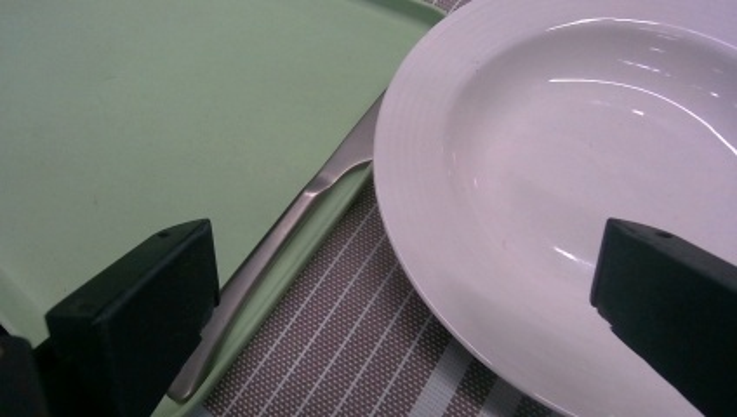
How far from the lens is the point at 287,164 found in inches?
8.09

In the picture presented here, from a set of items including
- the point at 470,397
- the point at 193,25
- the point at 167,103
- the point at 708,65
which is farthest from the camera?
the point at 193,25

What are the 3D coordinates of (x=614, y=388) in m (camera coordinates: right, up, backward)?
(0.083, -0.061, -0.126)

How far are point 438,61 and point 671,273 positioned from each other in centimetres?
14.3

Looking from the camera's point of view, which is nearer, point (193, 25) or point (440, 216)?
point (440, 216)

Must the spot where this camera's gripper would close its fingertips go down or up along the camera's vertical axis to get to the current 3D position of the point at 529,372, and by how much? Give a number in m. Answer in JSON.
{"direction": "down", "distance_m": 0.050}

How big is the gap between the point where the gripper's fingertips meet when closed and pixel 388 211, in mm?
43

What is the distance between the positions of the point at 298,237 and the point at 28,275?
141 millimetres

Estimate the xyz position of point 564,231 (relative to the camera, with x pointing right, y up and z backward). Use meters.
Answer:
(0.088, -0.011, -0.169)

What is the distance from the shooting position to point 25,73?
0.256 meters

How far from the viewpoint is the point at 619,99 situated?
192mm

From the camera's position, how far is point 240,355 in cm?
16.7

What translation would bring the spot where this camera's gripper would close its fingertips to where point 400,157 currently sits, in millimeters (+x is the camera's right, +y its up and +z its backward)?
(6, 29, -53)

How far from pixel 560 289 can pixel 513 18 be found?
0.445ft

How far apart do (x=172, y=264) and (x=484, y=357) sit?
0.105 metres

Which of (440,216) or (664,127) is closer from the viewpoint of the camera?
(440,216)

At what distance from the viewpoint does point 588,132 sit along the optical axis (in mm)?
187

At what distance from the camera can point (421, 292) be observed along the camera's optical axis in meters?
0.141

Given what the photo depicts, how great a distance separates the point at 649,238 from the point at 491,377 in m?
0.101

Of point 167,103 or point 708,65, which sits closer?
point 708,65

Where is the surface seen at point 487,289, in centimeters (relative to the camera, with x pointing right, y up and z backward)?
(4.6, -3.1, -14.6)

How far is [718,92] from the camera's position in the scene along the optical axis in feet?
0.584

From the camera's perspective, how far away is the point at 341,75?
8.95 inches

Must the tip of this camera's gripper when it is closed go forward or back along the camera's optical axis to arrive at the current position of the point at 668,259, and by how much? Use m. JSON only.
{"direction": "back", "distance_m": 0.043}

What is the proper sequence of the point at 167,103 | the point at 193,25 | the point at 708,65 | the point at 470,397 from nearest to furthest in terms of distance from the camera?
the point at 470,397 < the point at 708,65 < the point at 167,103 < the point at 193,25

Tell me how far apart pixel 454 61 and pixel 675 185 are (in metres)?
0.117

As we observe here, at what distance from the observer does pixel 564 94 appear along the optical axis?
196 millimetres
